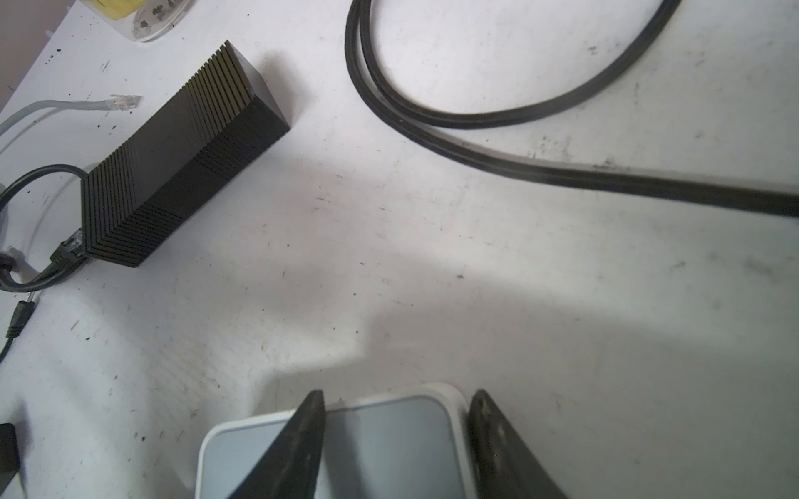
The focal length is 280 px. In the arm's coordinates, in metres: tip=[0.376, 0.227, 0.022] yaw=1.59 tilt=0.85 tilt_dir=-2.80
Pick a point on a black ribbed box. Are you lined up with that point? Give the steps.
Black ribbed box: pixel (220, 122)
Going straight down, the gripper lands at: (411, 396)
Offset right in the picture ~ -0.102 m
Offset up in the picture ~ 0.132 m
Picture right, in the arm's axes = (cos(yaw), sin(yaw)) = (cos(1.59), sin(1.59)) = (-0.019, 1.000)
Picture up, in the arm's axes = (-sin(yaw), cos(yaw)) = (-1.000, -0.019)
Move = offset right * picture right + offset up * picture up = -0.102 * (-0.019, 1.000) + 0.132 * (-1.000, -0.019) = (-0.130, -0.105) m
Goal = tip + move = (0.376, 0.227) + (-0.130, -0.105) = (0.246, 0.122) m
Distance to move = sqrt((-0.130)**2 + (-0.105)**2) = 0.167 m
Lined up (within 0.02 m)? 0.167 >= 0.02, so no
